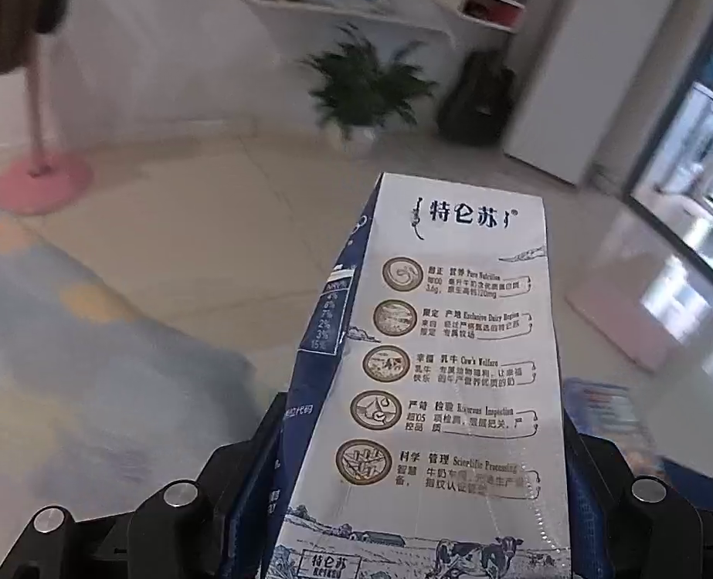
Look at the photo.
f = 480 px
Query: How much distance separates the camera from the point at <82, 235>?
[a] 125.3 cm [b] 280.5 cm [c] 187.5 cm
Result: [a]
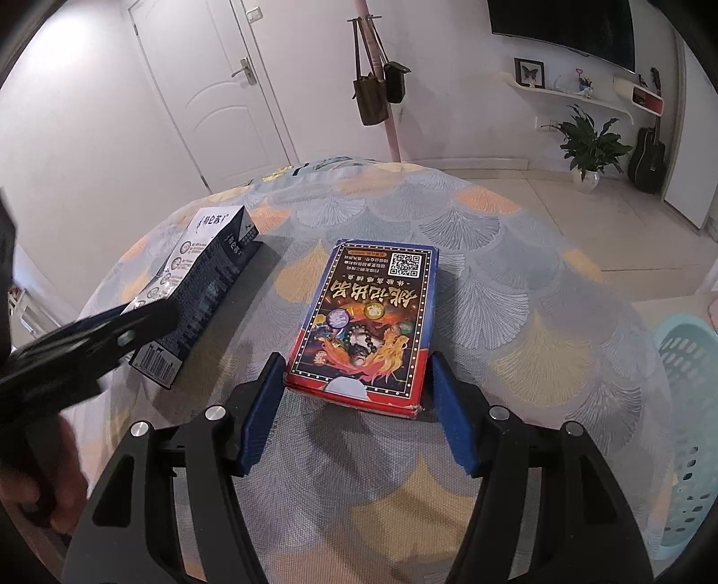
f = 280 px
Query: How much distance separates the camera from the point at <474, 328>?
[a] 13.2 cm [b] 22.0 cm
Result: [a]
